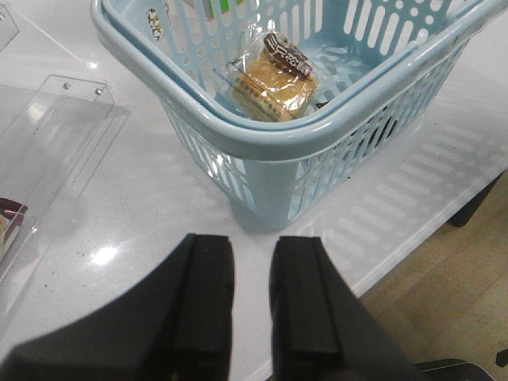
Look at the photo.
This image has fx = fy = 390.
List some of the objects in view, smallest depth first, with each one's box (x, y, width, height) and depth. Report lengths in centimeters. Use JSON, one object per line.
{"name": "light blue plastic basket", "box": [92, 0, 416, 226], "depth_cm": 24.0}
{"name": "wrapped snack", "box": [0, 198, 27, 62], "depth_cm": 38.1}
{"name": "wrapped snack", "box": [232, 31, 87, 90], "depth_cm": 41.3}
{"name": "clear acrylic box", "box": [0, 6, 129, 320], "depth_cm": 48.0}

